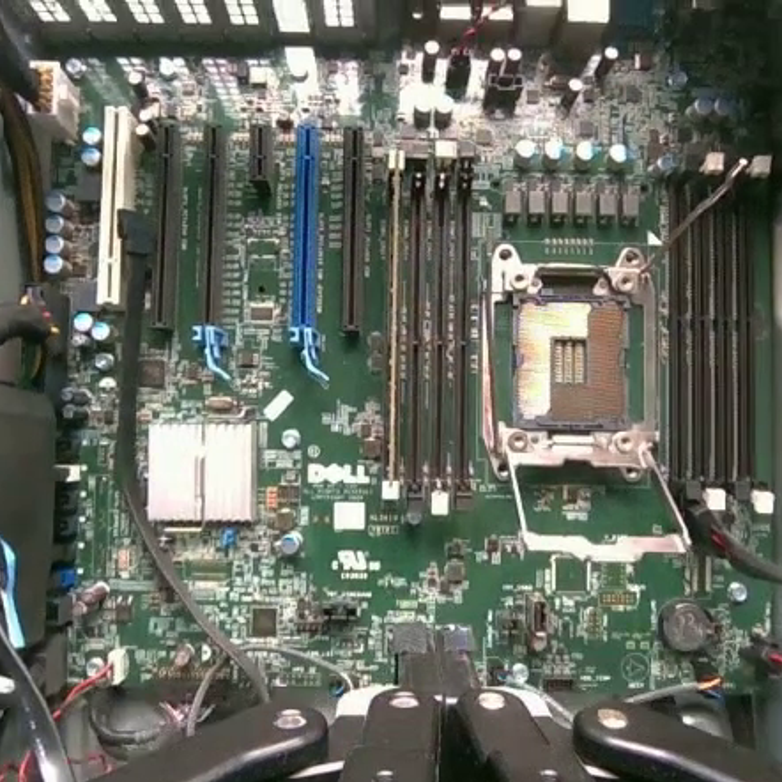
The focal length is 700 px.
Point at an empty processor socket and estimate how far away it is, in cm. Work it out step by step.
Position in the image: (570, 365)
Opposite edges: (572, 301), (572, 429)
Size in the image = 429 − 301 = 128 px
Real size ≈ 5.6 cm
Depth = focal length × real size ÷ size in the image = 700 × 5.6 ÷ 128 = 30.6 cm
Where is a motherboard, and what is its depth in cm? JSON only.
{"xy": [365, 531], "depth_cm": 30.2}
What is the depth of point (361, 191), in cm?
30.2
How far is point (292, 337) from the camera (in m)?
0.299
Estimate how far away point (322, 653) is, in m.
0.299
